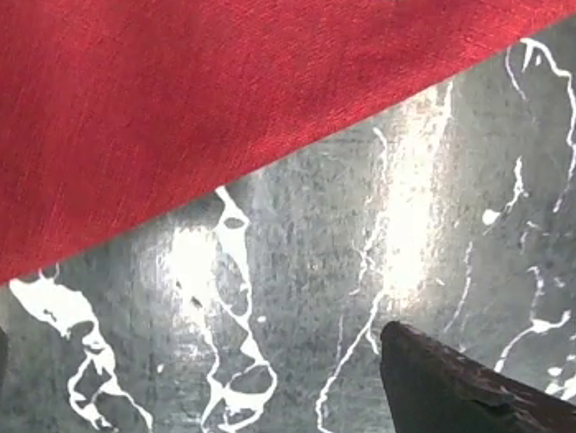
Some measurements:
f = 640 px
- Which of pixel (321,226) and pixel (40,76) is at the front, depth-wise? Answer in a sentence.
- That would be pixel (40,76).
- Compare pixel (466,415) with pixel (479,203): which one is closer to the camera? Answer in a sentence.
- Pixel (466,415) is nearer the lens.
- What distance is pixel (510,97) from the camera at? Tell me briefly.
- Close to 9.2 inches.
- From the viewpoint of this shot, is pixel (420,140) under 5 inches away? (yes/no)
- No
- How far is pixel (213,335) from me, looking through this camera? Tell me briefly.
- About 8.7 inches.
